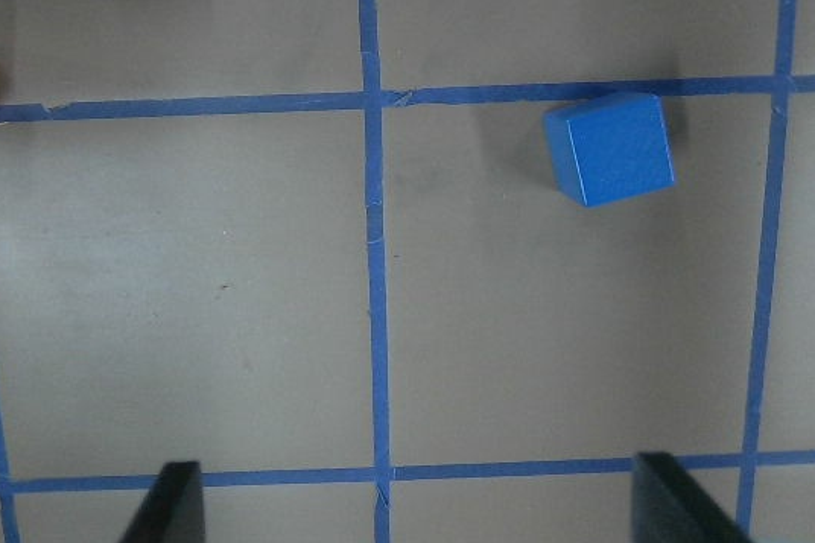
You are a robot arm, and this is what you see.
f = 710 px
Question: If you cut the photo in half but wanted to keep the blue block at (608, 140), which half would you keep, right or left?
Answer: right

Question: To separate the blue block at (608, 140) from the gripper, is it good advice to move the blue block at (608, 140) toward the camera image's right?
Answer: yes

